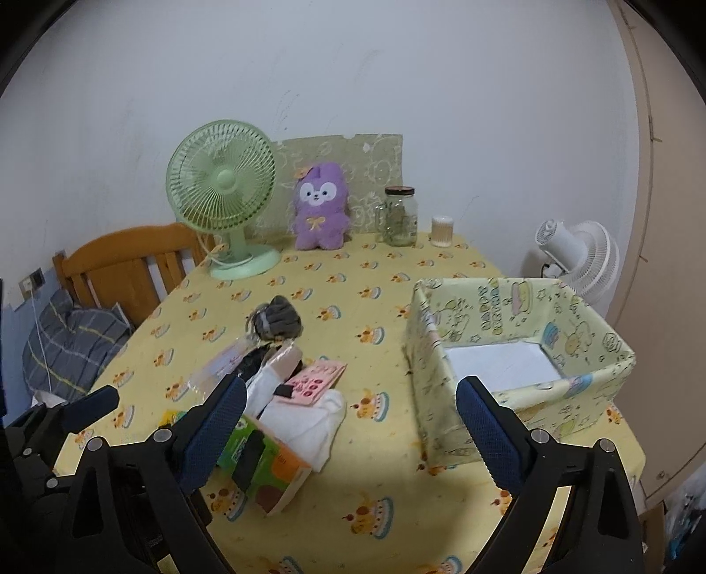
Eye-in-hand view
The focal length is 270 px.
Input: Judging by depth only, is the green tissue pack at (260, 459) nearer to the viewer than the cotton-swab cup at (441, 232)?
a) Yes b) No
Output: a
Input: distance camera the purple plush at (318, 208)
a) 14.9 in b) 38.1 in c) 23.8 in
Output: c
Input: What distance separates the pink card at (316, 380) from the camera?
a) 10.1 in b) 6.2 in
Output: a
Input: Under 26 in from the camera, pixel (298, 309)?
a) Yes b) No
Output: a
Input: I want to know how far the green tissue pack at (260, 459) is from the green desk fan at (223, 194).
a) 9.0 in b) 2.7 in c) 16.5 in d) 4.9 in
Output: c
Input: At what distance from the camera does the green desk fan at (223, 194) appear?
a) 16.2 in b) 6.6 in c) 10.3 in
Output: a
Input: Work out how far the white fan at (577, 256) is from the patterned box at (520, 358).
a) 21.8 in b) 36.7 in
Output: a
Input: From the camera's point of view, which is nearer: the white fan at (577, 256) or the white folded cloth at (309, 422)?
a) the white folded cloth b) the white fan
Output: a
